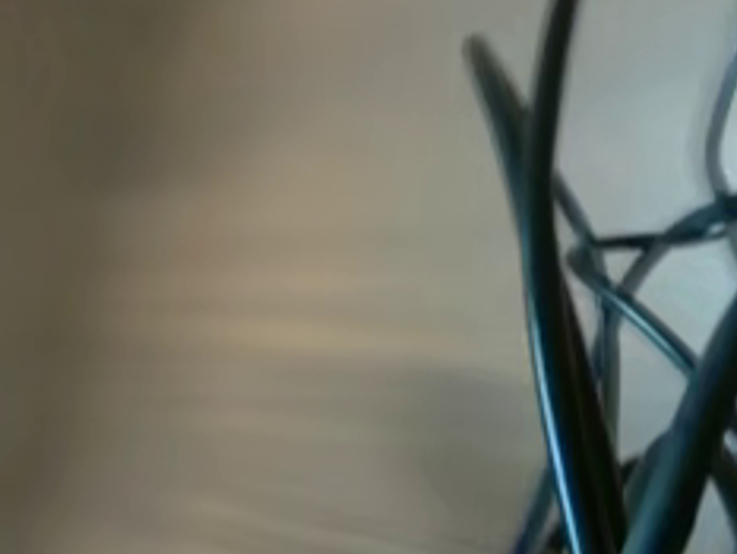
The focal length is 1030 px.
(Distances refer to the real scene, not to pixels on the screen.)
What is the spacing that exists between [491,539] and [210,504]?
225 millimetres

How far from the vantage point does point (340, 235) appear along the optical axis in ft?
1.458

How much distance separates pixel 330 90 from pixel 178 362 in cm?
18.5

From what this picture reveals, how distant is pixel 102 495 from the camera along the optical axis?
65.2 cm

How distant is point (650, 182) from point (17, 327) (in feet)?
2.235

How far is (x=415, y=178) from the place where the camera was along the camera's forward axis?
396 millimetres

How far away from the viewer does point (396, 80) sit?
0.423 meters

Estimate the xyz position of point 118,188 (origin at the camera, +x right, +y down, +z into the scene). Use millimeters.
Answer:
(-161, -61, 744)

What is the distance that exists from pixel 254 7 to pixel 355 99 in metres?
0.155

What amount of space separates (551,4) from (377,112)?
0.125m

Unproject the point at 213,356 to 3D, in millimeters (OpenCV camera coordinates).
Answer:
(-72, 38, 540)

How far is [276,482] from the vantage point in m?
0.455

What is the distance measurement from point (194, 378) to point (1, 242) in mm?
367

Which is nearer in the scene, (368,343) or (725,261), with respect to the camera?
(725,261)

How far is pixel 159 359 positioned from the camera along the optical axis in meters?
0.608

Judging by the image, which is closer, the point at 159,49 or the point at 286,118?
the point at 286,118

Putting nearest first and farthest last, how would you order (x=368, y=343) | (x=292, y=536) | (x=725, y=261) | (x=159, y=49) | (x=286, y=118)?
(x=725, y=261), (x=368, y=343), (x=292, y=536), (x=286, y=118), (x=159, y=49)

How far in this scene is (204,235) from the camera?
584 mm

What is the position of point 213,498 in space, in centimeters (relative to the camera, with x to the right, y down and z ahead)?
(-6.8, 10.2, 51.2)

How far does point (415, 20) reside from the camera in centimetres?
41.7

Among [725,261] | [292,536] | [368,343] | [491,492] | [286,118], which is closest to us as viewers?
[725,261]

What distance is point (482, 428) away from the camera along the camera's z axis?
1.092 feet

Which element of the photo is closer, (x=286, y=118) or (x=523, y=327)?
(x=523, y=327)
